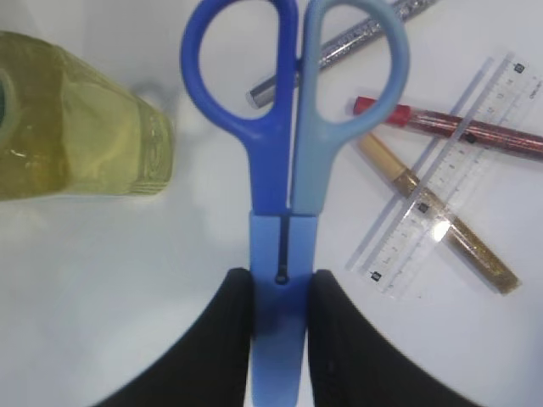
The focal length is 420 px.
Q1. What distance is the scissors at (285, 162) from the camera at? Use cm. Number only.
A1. 10.3

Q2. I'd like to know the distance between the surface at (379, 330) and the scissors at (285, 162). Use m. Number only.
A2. 0.198

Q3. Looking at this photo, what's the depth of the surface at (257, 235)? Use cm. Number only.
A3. 10.9

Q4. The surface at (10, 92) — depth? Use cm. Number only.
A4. 13.6

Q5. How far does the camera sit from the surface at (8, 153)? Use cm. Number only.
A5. 13.7

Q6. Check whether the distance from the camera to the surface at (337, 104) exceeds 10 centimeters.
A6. Yes

